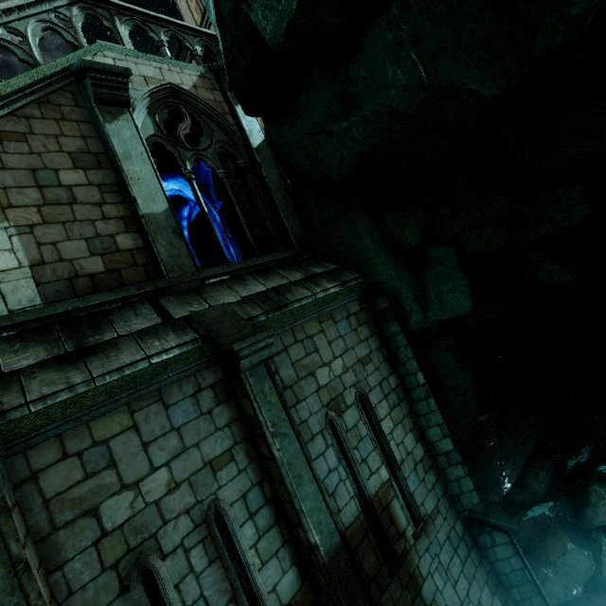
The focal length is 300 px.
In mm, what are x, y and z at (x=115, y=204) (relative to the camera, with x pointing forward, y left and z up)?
(5660, 3511, 1848)

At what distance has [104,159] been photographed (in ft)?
19.0

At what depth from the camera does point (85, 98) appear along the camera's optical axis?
576 cm

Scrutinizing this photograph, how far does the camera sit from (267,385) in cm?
465

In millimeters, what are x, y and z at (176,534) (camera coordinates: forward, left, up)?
(3898, 1626, -2979)

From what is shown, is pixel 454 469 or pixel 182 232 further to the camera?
pixel 454 469

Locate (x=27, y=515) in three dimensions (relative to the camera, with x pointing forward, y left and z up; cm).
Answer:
(321, 291, -225)

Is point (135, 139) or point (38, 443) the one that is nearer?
point (38, 443)

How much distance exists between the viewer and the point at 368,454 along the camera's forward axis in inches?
240

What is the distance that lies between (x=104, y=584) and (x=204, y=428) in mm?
1859

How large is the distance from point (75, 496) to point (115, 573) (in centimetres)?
99

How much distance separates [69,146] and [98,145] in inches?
18.4

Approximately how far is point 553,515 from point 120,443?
16.1 m

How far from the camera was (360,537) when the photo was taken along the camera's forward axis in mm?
5422

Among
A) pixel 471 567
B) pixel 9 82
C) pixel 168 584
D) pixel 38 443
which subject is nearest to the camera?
pixel 38 443

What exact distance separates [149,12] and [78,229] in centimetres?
598

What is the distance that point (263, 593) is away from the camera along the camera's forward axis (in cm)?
427

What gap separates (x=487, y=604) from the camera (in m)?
6.54

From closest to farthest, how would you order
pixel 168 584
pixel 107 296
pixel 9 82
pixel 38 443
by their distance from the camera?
pixel 38 443, pixel 168 584, pixel 107 296, pixel 9 82

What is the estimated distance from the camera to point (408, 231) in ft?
22.4

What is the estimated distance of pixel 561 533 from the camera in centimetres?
1149

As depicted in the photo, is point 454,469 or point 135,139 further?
point 454,469

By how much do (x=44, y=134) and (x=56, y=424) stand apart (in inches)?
198
